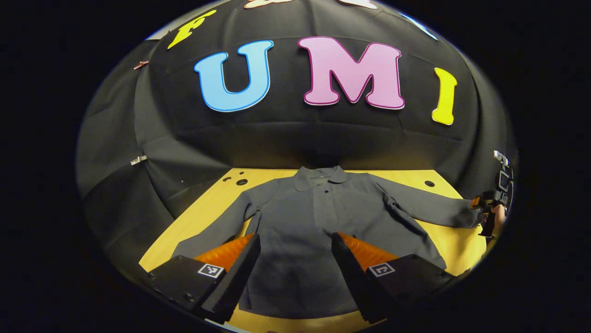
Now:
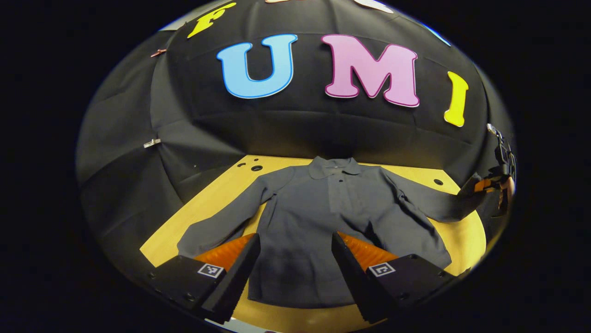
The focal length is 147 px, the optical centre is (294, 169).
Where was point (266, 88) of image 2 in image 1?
[243, 99]
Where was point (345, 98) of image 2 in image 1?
[325, 105]
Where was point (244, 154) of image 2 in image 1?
[229, 167]
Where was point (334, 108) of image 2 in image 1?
[314, 117]
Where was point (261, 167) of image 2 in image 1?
[246, 181]
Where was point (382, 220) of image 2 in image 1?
[370, 231]
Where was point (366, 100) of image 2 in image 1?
[348, 105]
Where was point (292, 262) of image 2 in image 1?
[281, 275]
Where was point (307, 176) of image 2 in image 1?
[292, 189]
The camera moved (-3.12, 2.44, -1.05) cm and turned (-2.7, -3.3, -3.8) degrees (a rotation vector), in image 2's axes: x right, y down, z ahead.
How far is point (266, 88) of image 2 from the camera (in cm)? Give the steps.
Same point in image 1: (243, 99)
Lens distortion: too large to triangulate
Estimated depth ≈ 46.6 cm
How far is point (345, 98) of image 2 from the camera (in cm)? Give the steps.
Same point in image 1: (325, 105)
Lens distortion: too large to triangulate
Estimated depth ≈ 42.9 cm
